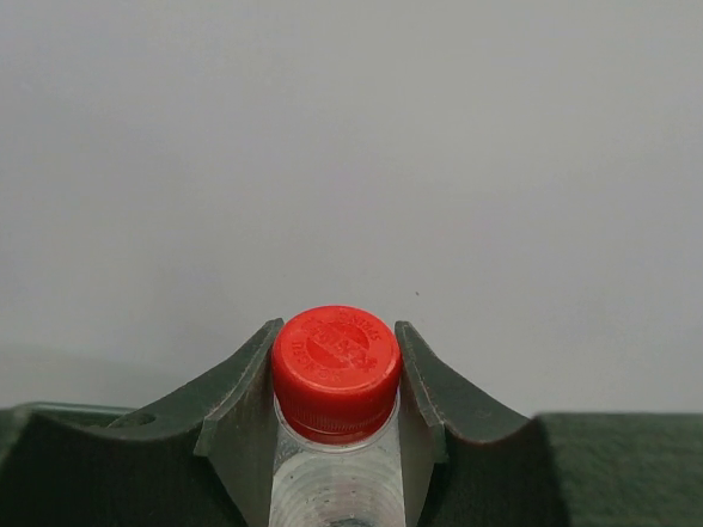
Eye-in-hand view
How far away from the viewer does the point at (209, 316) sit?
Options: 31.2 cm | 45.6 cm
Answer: 45.6 cm
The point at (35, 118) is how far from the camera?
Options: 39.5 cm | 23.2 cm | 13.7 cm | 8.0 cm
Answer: 39.5 cm
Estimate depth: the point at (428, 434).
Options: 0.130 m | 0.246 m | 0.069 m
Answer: 0.069 m
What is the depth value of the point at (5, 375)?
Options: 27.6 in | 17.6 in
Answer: 17.6 in
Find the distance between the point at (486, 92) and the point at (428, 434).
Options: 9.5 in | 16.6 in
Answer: 16.6 in
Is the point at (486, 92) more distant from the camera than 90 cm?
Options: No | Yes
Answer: No
